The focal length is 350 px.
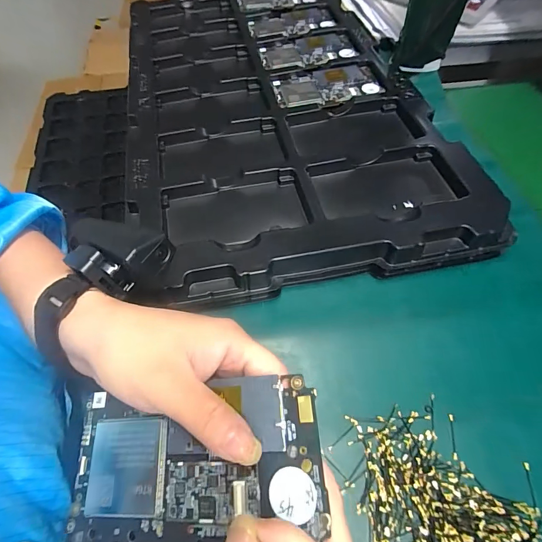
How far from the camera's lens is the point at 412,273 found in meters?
0.322

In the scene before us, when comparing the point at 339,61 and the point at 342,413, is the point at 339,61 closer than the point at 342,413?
No

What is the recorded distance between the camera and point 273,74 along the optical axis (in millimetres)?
427

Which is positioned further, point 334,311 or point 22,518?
point 334,311

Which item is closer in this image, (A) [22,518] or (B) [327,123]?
(A) [22,518]

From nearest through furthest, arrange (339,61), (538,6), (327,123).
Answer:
(327,123) → (339,61) → (538,6)

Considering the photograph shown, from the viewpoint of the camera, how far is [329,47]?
1.506 feet

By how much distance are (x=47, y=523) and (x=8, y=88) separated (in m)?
2.055

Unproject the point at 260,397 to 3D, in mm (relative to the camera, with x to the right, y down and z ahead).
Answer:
(-6, 60, 172)

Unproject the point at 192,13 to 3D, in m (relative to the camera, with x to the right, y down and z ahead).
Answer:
(-0.131, -0.434, 0.549)

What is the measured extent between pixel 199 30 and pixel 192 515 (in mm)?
588

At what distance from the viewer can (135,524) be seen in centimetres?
16.7

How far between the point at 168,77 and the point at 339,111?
0.243 meters

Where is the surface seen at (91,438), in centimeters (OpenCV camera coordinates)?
(-9.7, 8.9, 18.8)

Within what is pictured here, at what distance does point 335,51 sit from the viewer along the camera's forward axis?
1.491ft

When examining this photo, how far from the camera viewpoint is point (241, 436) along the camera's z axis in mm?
158

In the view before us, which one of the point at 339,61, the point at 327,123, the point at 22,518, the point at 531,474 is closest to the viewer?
the point at 22,518

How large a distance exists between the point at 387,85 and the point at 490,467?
381mm

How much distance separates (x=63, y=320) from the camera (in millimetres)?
182

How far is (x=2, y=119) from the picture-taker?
151.6 centimetres

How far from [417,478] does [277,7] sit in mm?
608

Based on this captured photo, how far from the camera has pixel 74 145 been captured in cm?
78.8
